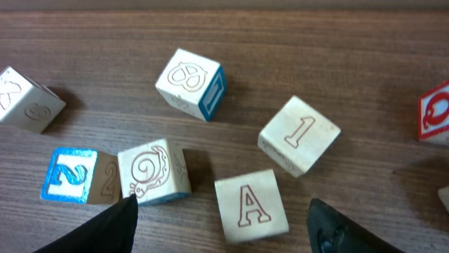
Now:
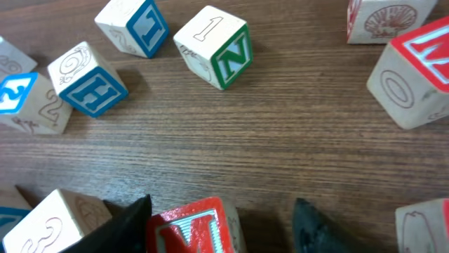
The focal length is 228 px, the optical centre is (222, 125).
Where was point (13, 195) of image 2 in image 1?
out of view
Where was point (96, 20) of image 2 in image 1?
[157, 85]
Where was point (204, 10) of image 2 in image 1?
[291, 104]
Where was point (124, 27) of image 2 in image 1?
[195, 104]
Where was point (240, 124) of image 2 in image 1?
hidden
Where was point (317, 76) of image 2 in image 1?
[389, 174]
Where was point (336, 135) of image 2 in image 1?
[409, 243]
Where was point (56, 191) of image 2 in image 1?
out of view
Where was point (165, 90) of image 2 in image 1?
[231, 166]
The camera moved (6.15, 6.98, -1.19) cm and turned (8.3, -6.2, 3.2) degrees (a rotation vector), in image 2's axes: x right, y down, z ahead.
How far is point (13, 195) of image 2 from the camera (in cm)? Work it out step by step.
Same point in image 1: out of view, so can't triangulate
Estimated depth ≈ 13.5 cm
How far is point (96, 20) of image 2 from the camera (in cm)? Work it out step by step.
Same point in image 1: (157, 85)
Lens distortion: small
Corrected for the turn = (157, 85) rotated by (-8.3, 6.2, -3.2) degrees = (183, 122)
Disparity in y = 122 - 20 = 102 px
Pixels from centre = 122 - 125 = -3 px
Depth = (focal length × move down - pixels from centre × move ahead) / disparity = (228 × 6.98 - (-3) × (-1.19)) / 102 = (1591.44 - 3.57) / 102 = 1587.87 / 102 = 15.6 cm
